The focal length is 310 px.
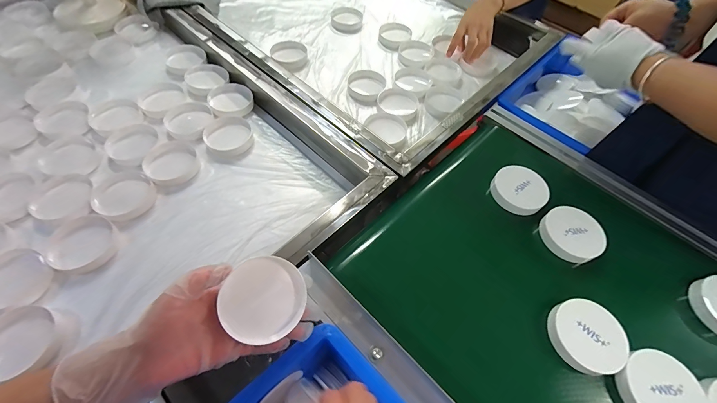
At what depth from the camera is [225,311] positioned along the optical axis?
265 mm

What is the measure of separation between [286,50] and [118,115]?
34.4 cm

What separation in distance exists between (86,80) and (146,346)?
596 mm

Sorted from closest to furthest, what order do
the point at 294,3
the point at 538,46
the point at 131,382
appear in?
the point at 131,382 < the point at 538,46 < the point at 294,3

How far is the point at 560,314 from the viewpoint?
0.36 m

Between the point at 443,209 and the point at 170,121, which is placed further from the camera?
the point at 170,121

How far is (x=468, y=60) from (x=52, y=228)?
2.593 feet

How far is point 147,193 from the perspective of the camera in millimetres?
454

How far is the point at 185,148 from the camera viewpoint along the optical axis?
510 millimetres

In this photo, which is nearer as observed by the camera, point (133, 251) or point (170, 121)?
point (133, 251)

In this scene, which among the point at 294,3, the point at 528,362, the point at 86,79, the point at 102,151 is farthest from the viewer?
the point at 294,3

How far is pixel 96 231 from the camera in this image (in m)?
0.42

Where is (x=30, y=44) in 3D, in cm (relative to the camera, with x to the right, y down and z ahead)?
(-65.8, -31.5, 62.0)

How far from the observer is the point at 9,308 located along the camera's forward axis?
0.35 metres

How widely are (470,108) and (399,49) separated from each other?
0.25m

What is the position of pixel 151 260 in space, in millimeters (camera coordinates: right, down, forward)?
(-272, 78, 405)

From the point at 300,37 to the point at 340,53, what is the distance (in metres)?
0.11

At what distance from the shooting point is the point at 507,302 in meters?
0.44

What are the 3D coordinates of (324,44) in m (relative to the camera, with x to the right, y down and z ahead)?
(-0.078, -0.357, 0.698)

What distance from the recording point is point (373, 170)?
1.535 feet

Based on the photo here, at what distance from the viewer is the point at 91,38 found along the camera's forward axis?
64.7 centimetres

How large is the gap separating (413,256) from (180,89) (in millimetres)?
525

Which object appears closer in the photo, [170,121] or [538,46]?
[170,121]
